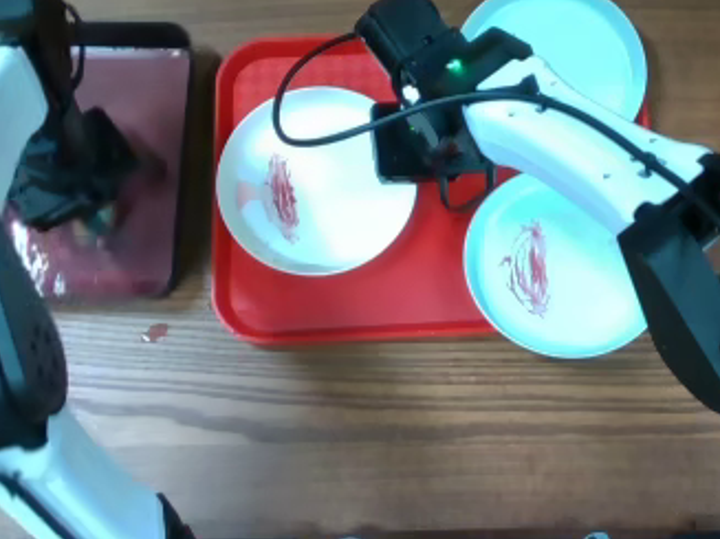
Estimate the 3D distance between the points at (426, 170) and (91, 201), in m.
0.276
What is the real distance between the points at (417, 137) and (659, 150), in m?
0.291
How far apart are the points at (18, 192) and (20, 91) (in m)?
0.209
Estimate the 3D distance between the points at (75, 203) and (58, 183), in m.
0.031
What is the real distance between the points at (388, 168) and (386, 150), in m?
0.015
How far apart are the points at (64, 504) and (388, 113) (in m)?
0.400
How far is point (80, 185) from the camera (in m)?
0.806
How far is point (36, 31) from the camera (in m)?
0.671
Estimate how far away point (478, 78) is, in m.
0.655
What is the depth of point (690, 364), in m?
0.541
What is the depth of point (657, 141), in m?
0.556
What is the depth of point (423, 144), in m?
0.798
